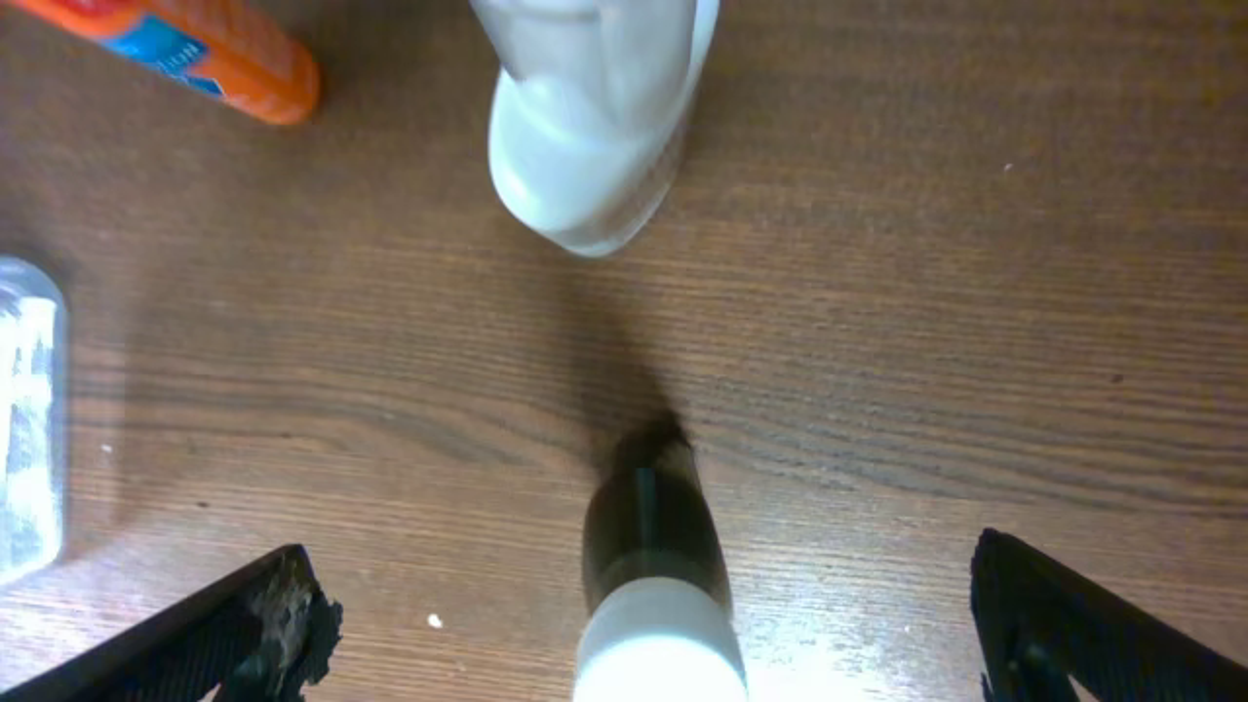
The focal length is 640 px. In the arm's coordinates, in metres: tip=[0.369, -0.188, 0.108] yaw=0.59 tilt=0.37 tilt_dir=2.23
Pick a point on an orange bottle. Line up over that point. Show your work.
Orange bottle: at (209, 41)
Spot straight below the gripper: (628, 430)
Error right in the image ≈ -0.106 m
Error up in the image ≈ 0.107 m
Image right, in the arm's axes = (cos(yaw), sin(yaw)) = (cos(0.59), sin(0.59)) = (0.831, 0.556)
Image up, in the arm's axes = (-sin(yaw), cos(yaw)) = (-0.556, 0.831)
Move = error right × image right + error up × image up = -0.106 × (0.831, 0.556) + 0.107 × (-0.556, 0.831) = (-0.148, 0.030) m
New position = tip + move = (0.369, -0.188) + (-0.148, 0.030) = (0.221, -0.158) m
Distance to move = √((-0.148)² + 0.030²) = 0.151 m
Lined up to begin with (within 0.02 m)? 0.151 ≥ 0.02, so no
